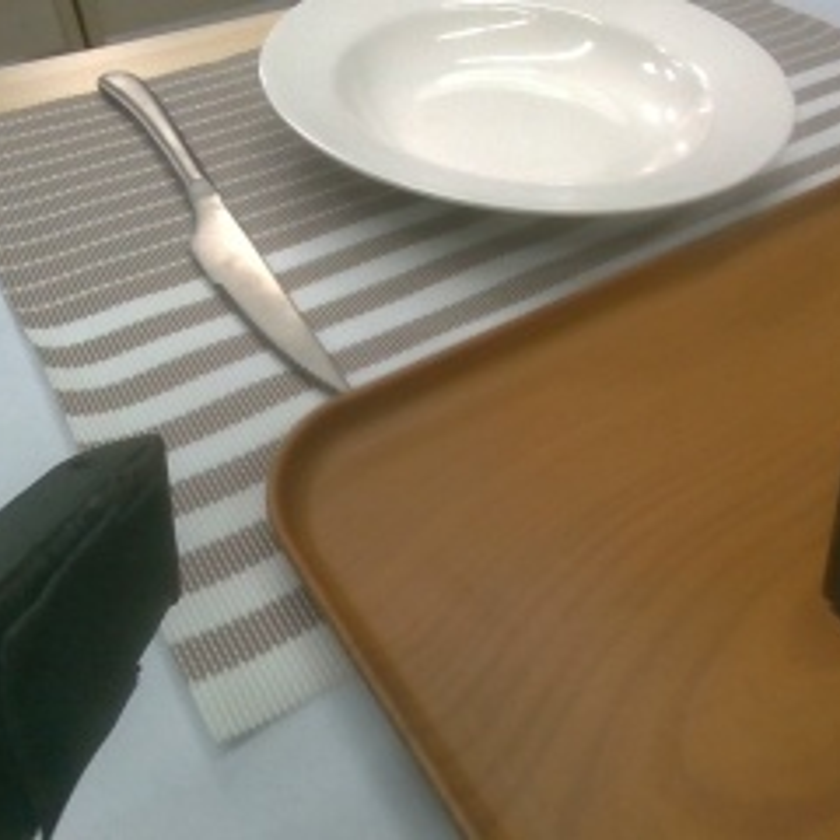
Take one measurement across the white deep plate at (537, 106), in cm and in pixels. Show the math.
Real span ≈ 19.5 cm
Edges: (274, 106), (792, 106)
Apparent span = 792 - 274 = 518 px
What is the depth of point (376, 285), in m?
0.262
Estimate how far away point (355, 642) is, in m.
0.164
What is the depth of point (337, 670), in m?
0.174
